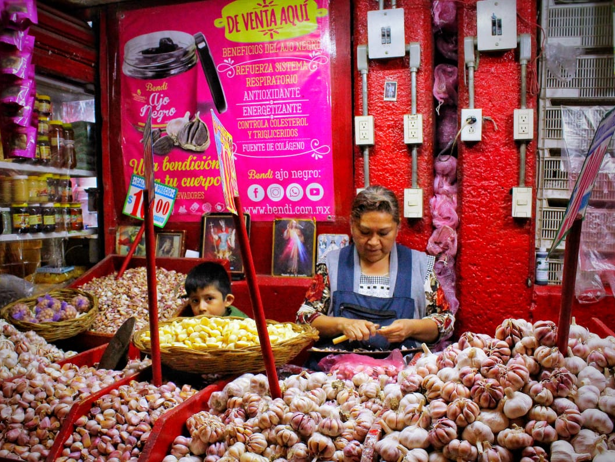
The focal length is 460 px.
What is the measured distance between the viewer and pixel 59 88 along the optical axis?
3.33 m

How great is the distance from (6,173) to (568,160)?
3296 millimetres

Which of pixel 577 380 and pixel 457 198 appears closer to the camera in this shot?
pixel 577 380

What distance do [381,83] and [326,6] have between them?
2.13 ft

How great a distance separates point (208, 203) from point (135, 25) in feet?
4.70

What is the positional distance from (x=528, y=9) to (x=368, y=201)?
5.05 ft

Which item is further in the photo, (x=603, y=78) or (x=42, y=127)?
(x=42, y=127)

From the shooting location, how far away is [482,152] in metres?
2.68

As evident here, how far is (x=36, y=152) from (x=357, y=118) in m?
2.08

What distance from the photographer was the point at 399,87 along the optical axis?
2783 millimetres

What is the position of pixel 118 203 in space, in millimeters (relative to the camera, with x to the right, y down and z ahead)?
(-1470, -211, 3542)

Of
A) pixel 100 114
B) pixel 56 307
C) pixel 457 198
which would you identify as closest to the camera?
pixel 56 307

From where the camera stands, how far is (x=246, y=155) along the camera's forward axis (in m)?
3.19

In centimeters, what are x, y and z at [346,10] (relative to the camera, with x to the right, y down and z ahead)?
(25, -141, 293)

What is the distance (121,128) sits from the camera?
3478 millimetres

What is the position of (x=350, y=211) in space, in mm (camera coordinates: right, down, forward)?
(283, -130, 3032)

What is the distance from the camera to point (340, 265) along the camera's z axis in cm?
221

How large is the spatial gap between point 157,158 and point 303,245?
1298 millimetres

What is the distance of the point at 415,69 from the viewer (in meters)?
2.70

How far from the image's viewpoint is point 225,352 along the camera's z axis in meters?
1.19

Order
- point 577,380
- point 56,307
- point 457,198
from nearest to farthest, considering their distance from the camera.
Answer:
point 577,380 < point 56,307 < point 457,198

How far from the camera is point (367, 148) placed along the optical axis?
2843 mm

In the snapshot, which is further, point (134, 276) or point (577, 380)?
point (134, 276)
